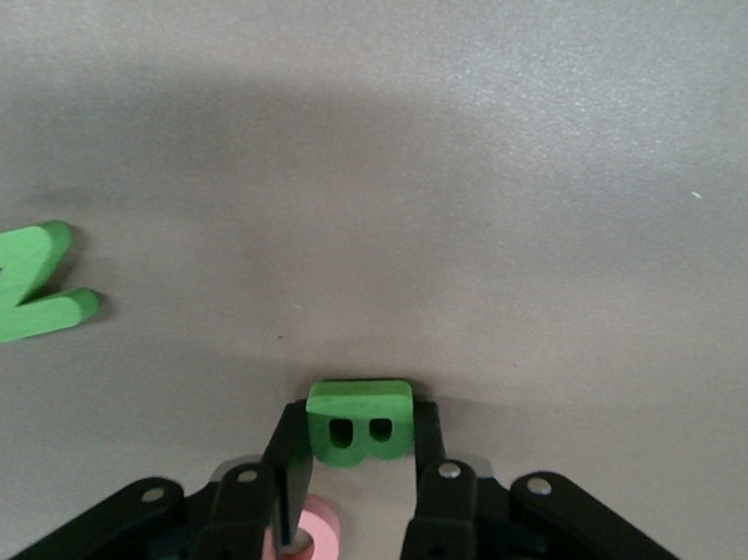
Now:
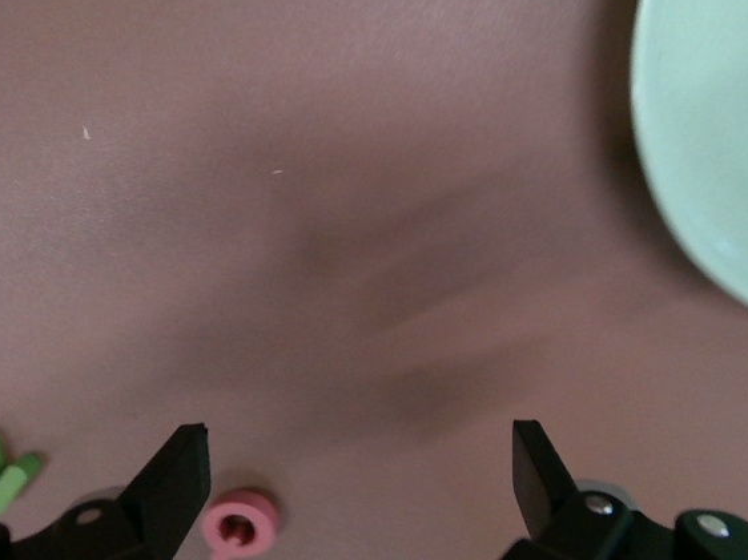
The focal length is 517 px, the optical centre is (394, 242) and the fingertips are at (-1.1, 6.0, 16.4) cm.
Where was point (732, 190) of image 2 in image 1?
out of view
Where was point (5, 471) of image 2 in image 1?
[51, 297]
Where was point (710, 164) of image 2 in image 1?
out of view
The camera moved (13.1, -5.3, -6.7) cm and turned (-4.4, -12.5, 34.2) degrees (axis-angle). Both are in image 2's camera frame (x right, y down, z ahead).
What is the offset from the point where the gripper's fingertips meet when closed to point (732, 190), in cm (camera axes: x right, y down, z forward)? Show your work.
Same point in image 1: out of view, so can't triangulate
Estimated depth ~ 17.9 cm
Right of the camera ~ 11.9 cm
Down from the camera ~ -1.8 cm
Offset = (right, down, depth) - fingertips = (11.9, -1.8, 17.9) - (-1.1, 6.0, 16.4) = (13.0, -7.8, 1.5) cm
Between the fingers? no
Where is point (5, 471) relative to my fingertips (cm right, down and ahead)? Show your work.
Same point in image 1: (51, 297)
Lens distortion: small
Without the rotation = (51, 297) rotated by (4.4, 12.5, -34.2) degrees = (260, 388)
Parallax in x = 260 - 5 = 255 px
Pixels from centre = 260 - 394 = -134 px
Depth = (focal length * move right - pixels from centre * move ahead) / parallax = (517 * 13.1 - (-134) * (-6.7)) / 255 = (6772.7 - 897.8) / 255 = 5874.9 / 255 = 23.0 cm
Right of the camera ~ -17.5 cm
Down from the camera ~ 10.3 cm
Offset = (right, down, depth) - fingertips = (-17.5, 10.3, 23.0) - (-1.1, 6.0, 16.4) = (-16.4, 4.3, 6.6) cm
Between the fingers? no
